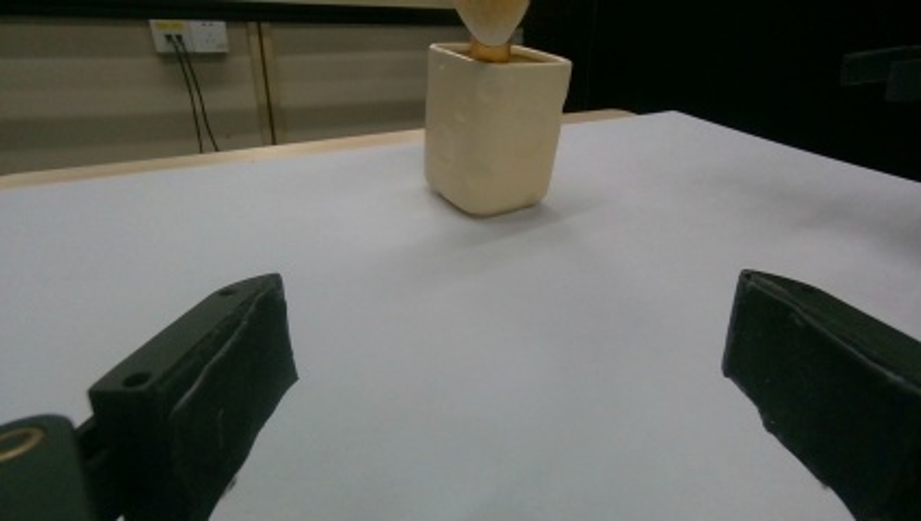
[request] Can I get the width of the cup at <496, 129>?
A. 6.0 inches
B. 3.8 inches
[reply] B.
[request] Depth reading at the cup at <496, 129>?
A. 12.2 inches
B. 19.2 inches
[reply] A.
